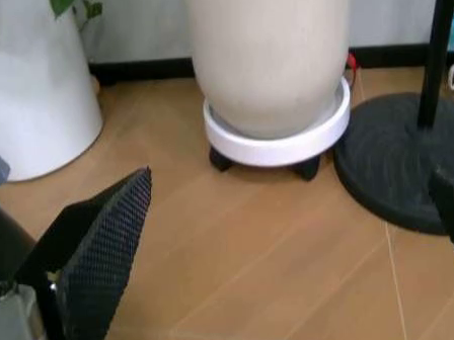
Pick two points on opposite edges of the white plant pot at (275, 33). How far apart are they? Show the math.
Physical size: about 34.6 cm
Opposite edges: (190, 33), (348, 33)
Size in the image = 348 - 190 = 158 px
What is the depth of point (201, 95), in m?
1.181
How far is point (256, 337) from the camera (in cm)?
57.0
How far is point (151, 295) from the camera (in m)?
0.649
